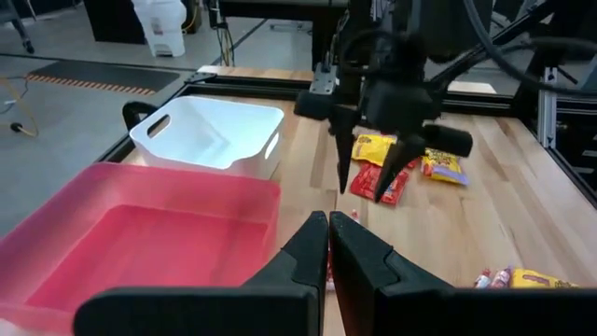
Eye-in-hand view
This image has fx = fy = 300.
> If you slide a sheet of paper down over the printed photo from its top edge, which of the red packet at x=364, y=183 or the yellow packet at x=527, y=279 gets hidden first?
the red packet
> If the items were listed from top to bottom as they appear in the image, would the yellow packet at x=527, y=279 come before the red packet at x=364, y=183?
no
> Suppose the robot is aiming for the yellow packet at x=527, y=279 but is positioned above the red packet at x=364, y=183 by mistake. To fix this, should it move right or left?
right
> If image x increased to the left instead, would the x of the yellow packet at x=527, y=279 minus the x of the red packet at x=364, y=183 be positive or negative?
negative
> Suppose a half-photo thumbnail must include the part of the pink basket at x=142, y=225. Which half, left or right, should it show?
left
